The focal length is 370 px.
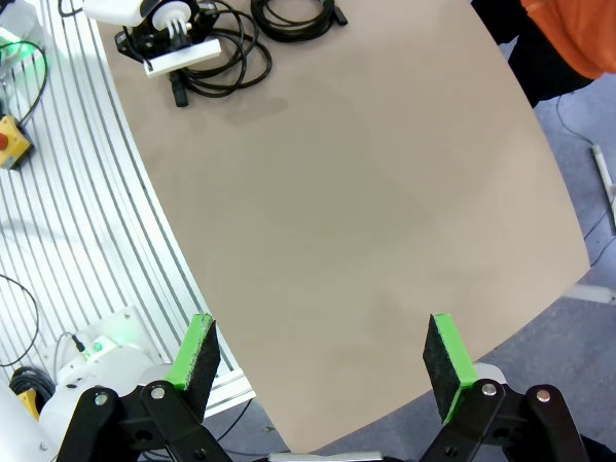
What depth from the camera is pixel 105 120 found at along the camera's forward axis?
604 mm

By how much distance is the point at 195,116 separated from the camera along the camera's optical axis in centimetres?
47.8

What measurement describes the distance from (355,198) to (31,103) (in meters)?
0.677

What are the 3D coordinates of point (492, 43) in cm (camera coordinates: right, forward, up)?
(31.5, 53.1, 32.1)

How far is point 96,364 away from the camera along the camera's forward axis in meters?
0.504

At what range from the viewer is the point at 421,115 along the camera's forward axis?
0.510 m

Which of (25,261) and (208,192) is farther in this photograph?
(25,261)

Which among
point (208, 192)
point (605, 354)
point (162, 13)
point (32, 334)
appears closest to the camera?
point (162, 13)

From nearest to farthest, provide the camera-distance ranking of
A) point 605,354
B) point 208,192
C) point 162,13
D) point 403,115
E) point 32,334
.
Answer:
point 162,13 < point 208,192 < point 403,115 < point 32,334 < point 605,354

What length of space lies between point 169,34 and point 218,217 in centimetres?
23.8

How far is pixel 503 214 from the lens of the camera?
518mm

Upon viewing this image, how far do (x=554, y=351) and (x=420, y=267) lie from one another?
58.37 inches

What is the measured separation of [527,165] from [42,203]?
2.832ft

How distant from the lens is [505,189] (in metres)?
0.520

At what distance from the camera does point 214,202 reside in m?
0.476

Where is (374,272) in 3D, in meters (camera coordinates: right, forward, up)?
(0.089, 0.494, -0.055)

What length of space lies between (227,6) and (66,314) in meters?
0.597

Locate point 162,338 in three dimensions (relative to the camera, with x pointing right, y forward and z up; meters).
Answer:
(-0.251, 0.598, -0.185)

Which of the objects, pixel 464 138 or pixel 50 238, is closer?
pixel 464 138

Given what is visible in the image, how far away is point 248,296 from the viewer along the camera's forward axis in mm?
475

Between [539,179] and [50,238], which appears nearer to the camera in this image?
[539,179]

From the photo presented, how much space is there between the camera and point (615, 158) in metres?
1.546

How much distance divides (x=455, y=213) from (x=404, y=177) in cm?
9.2
